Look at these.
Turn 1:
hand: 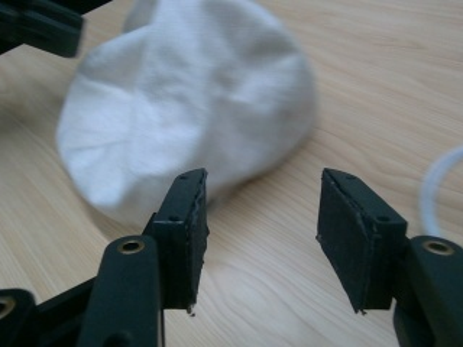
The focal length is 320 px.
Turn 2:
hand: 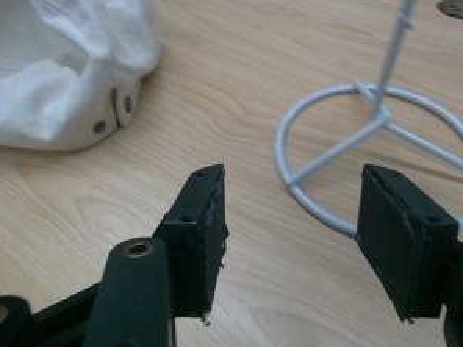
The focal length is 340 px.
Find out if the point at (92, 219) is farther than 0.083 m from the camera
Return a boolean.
True
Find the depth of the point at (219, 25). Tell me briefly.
Estimated at 0.340 m.
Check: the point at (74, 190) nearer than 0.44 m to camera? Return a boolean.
True
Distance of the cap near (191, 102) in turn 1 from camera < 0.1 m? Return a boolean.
False
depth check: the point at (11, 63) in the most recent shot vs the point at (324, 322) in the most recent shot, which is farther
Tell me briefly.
The point at (11, 63) in the most recent shot is further away.
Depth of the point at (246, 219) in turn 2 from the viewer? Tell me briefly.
Close to 0.196 m.
